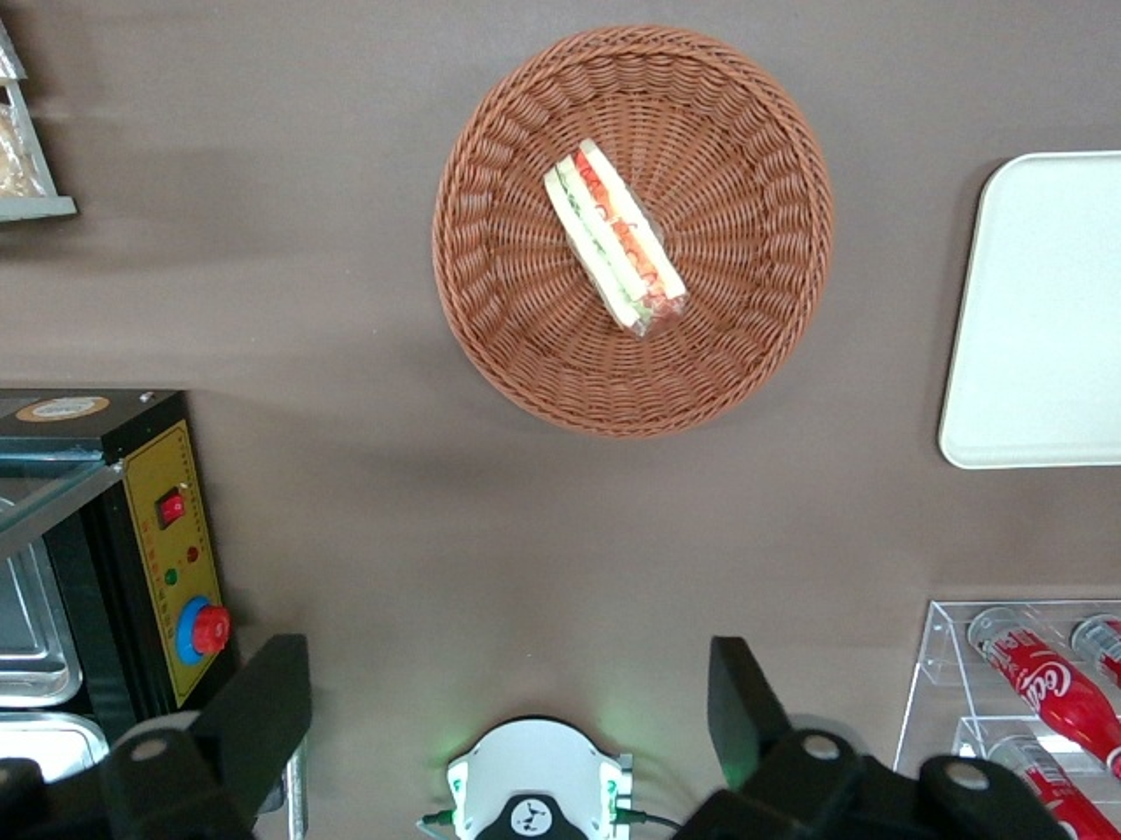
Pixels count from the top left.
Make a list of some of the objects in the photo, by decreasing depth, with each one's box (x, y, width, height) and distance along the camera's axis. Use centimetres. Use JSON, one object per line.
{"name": "red soda bottle", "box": [988, 735, 133, 105], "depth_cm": 63.6}
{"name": "white rectangular tray", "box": [941, 152, 180, 317], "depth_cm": 58.6}
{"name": "red soda bottle", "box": [967, 607, 154, 172], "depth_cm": 56.7}
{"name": "brown wicker basket", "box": [433, 26, 399, 412], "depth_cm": 51.8}
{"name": "wrapped sandwich", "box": [545, 140, 143, 198], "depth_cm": 46.2}

